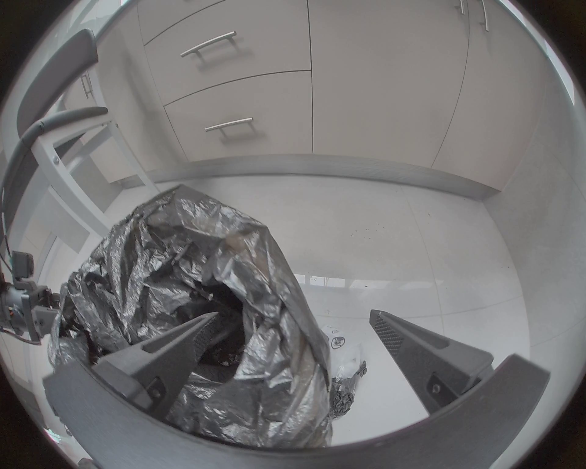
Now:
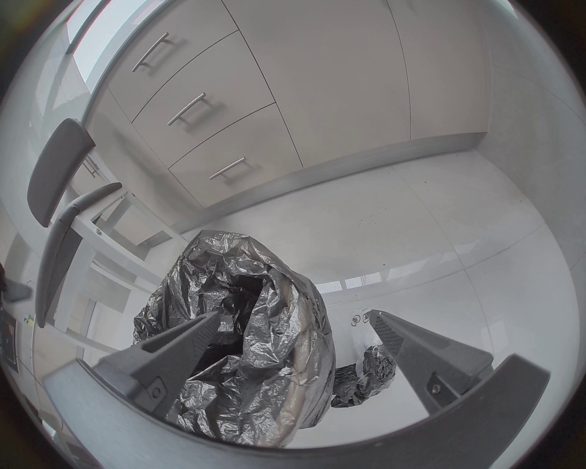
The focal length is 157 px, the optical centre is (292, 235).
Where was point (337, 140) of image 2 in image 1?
[359, 138]
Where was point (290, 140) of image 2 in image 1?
[310, 118]
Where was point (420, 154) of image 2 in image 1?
[431, 185]
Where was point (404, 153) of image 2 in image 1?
[417, 178]
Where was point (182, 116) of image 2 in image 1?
[200, 51]
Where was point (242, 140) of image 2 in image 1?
[257, 98]
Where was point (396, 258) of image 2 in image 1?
[380, 283]
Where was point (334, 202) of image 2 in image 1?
[332, 201]
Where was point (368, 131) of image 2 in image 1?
[395, 141]
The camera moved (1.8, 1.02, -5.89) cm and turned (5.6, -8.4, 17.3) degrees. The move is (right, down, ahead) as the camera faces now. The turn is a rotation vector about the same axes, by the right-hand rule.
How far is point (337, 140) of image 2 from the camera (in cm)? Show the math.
Match in image 1: (359, 138)
Lens distortion: too large to triangulate
Depth: about 42.7 cm
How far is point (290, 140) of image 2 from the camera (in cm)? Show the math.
Match in image 1: (310, 118)
Lens distortion: too large to triangulate
Depth: about 43.0 cm
